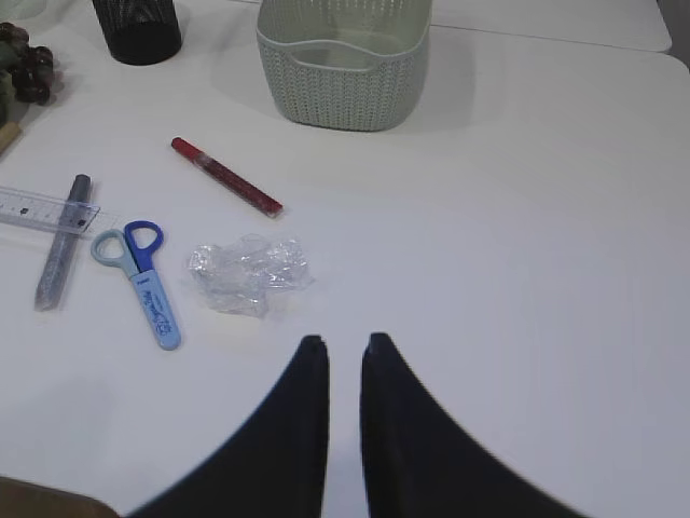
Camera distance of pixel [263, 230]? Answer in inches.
17.3 inches.
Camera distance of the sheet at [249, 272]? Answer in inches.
16.3 inches.
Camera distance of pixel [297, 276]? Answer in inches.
16.2 inches.
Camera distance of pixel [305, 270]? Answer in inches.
16.3 inches.
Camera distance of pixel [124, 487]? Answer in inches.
12.4 inches.
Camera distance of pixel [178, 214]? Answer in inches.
17.7 inches.
